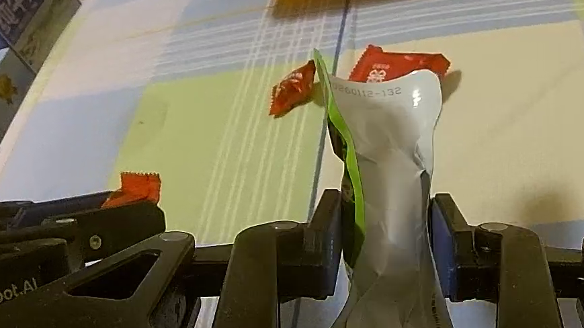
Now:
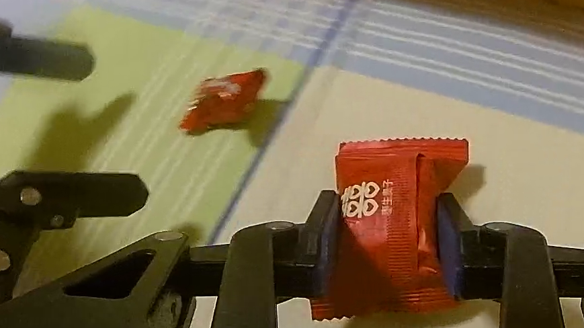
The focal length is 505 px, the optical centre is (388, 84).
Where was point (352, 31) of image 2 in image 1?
[352, 28]
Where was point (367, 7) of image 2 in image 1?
[355, 13]
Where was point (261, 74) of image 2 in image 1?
[312, 64]
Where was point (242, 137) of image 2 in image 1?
[312, 104]
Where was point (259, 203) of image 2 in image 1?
hidden
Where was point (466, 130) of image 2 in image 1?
[441, 50]
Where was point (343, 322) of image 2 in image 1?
hidden
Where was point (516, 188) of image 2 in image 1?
[480, 66]
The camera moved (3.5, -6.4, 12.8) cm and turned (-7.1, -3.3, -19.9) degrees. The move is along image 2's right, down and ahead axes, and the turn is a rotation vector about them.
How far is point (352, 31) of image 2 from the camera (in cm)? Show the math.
Same point in image 1: (352, 28)
Lens distortion: small
With the camera's turn undone = (352, 28) rotated by (7.1, 3.3, 19.9) degrees = (413, -39)
Disparity in y = -39 - 31 = -70 px
Pixels from centre = -39 - 84 = -123 px
Depth = (focal length × move down - pixels from centre × move ahead) / disparity = (505 × (-6.4) - (-123) × 12.8) / (-70) = (-3232 - (-1574.4)) / (-70) = -1657.6 / (-70) = 23.7 cm
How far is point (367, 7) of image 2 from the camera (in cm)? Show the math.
Same point in image 1: (355, 13)
Lens distortion: small
With the camera's turn undone = (355, 13) rotated by (7.1, 3.3, 19.9) degrees = (421, -53)
Disparity in y = -53 - 7 = -60 px
Pixels from centre = -53 - 84 = -137 px
Depth = (focal length × move down - pixels from centre × move ahead) / disparity = (505 × (-6.4) - (-137) × 12.8) / (-60) = (-3232 - (-1753.6)) / (-60) = -1478.4 / (-60) = 24.6 cm
